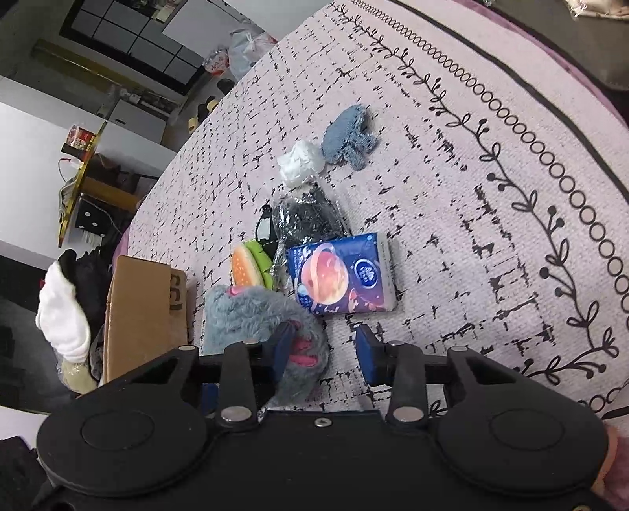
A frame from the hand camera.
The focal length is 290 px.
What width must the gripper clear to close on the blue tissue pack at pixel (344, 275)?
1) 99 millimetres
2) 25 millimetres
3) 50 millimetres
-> 3) 50 millimetres
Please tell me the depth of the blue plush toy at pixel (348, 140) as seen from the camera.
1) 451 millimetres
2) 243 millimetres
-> 2) 243 millimetres
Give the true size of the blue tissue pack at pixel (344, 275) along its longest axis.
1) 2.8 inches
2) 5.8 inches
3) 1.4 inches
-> 1) 2.8 inches
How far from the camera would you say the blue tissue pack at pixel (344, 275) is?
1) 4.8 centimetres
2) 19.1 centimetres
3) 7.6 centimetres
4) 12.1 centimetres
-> 2) 19.1 centimetres
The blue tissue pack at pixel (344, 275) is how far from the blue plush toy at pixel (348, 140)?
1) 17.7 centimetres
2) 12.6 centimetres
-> 2) 12.6 centimetres
